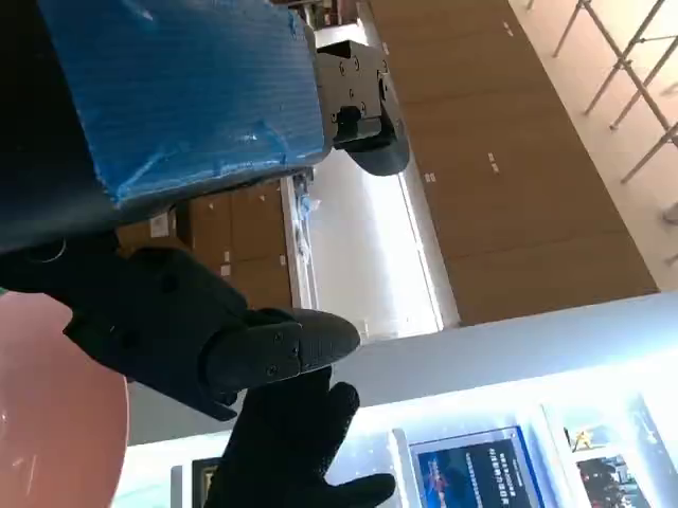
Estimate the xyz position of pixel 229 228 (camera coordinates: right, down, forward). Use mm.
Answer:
(-582, -154, 2236)

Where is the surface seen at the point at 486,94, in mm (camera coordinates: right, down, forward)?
(909, -987, 2516)

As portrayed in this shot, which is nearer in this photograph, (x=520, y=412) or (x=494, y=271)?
(x=520, y=412)

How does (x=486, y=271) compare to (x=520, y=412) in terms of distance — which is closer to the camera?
(x=520, y=412)

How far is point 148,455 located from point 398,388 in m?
0.65

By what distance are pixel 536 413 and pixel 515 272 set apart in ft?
2.97

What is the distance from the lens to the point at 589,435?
1.15 metres

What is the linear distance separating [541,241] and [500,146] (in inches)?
24.87

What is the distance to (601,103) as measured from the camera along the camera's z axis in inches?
108.24

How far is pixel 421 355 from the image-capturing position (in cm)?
106.9

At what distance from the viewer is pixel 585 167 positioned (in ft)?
7.21

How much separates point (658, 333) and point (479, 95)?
1.89m

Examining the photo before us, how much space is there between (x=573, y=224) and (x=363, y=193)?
1.16 m

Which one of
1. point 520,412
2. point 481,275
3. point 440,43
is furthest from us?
point 440,43

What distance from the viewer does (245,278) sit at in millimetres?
2076

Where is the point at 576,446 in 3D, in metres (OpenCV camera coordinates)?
(0.664, 0.526, 1.141)

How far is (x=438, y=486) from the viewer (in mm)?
1140

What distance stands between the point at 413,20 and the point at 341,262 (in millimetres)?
1875

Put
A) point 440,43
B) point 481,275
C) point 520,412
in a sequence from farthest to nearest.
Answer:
point 440,43 → point 481,275 → point 520,412

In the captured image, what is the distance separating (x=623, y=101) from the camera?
272.4cm

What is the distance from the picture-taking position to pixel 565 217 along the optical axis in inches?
81.34

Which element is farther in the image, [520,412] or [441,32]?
[441,32]

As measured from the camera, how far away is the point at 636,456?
111.2 cm
